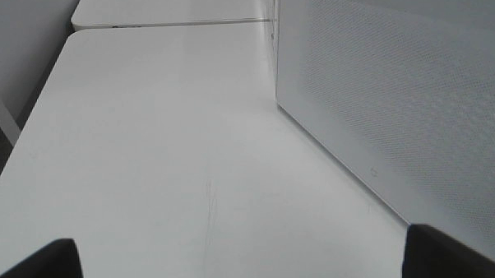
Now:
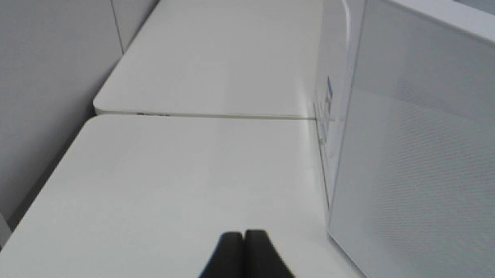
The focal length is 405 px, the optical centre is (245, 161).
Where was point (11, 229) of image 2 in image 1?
[19, 127]
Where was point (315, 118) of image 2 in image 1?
[268, 19]
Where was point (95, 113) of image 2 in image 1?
[74, 30]
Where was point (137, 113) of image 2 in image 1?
[112, 27]
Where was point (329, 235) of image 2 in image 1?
[278, 105]
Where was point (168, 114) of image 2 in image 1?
[139, 25]
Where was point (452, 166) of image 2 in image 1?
[344, 23]
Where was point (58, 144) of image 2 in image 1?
[46, 58]
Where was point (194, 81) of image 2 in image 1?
out of view
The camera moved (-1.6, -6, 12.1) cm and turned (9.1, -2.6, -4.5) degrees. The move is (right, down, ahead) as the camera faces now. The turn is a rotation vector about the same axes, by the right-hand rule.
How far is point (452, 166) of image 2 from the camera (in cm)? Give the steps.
Same point in image 1: (344, 23)
Lens distortion: small
Without the rotation = (344, 23) rotated by (-9.1, 2.6, 4.5) degrees = (367, 99)
Shift in x = 367 − 452 = -85 px
Pixels from centre = 367 − 245 = 122 px
Depth = (focal length × move right − pixels from centre × move ahead) / shift = (405 × (-1.6) − 122 × 12.1) / (-85) = (-648 − 1476.2) / (-85) = -2124.2 / (-85) = 25.0 cm
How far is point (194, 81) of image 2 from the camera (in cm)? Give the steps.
Same point in image 1: out of view, so can't triangulate
Depth ≈ 70.7 cm
